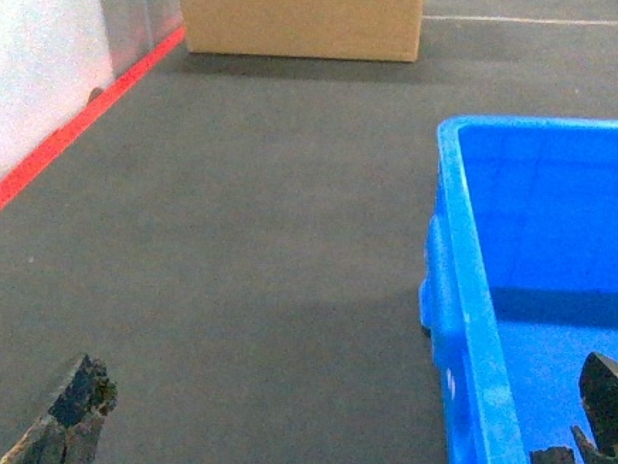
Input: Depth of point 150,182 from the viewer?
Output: About 73.7 cm.
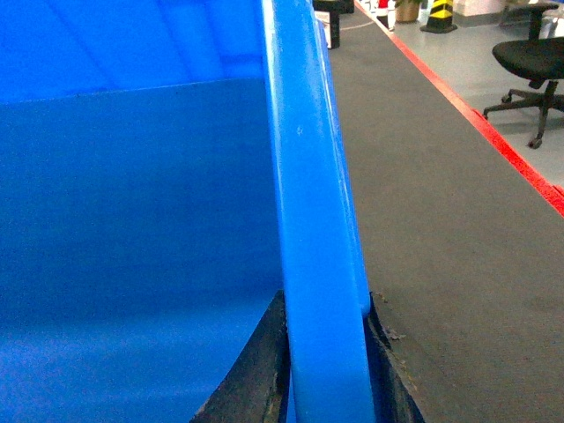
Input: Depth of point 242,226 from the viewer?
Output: About 25.1 cm.
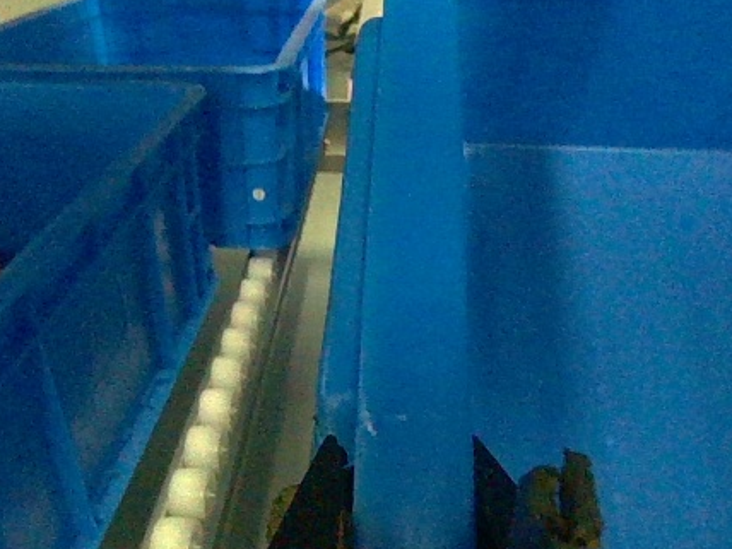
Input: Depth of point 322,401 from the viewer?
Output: About 9.6 cm.
